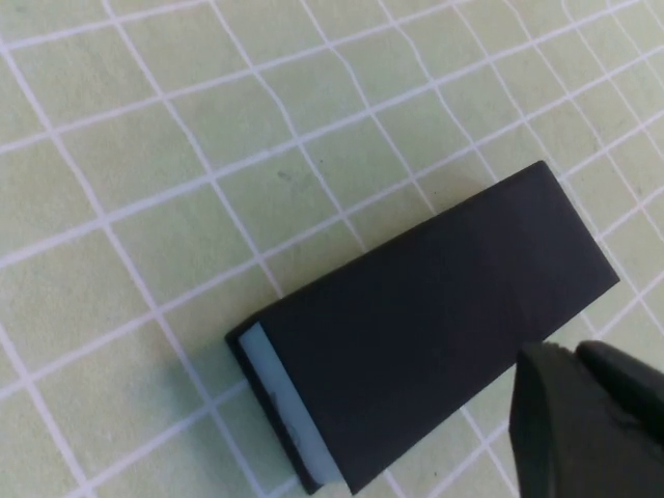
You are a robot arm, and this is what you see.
Query: Of the two, the spot at (596, 333) and the spot at (214, 136), which is closest to the camera?
Result: The spot at (214, 136)
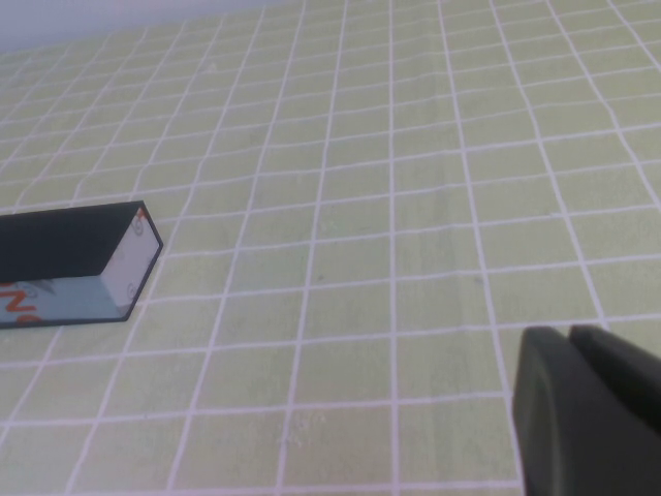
Query: Of the two, the spot at (350, 78) and the spot at (558, 417), which is closest to the camera?
Result: The spot at (558, 417)
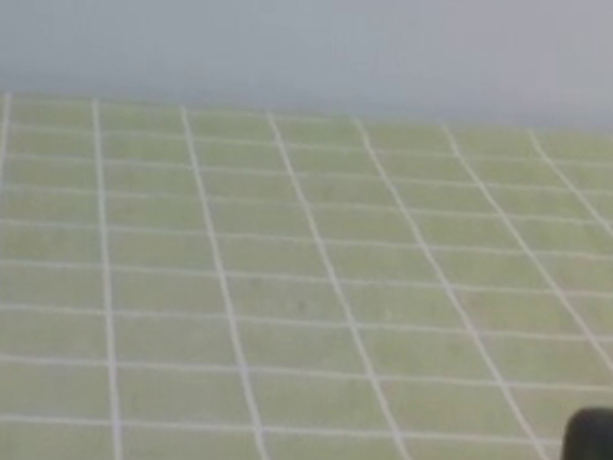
Query: Of the two, the spot at (135, 240) and the spot at (140, 435), which is closest to the camera?
Result: The spot at (140, 435)
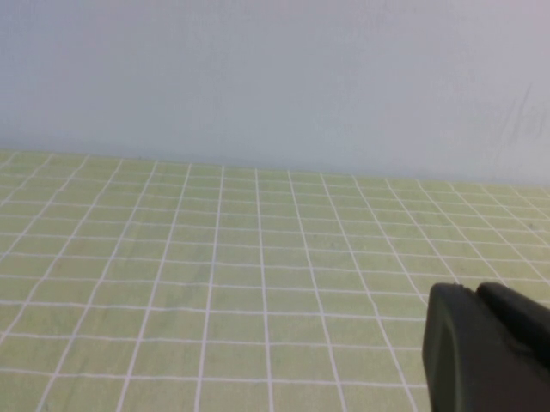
Query: Of the two, the spot at (540, 375) and the spot at (477, 38), which is closest to the camera?
Result: The spot at (540, 375)
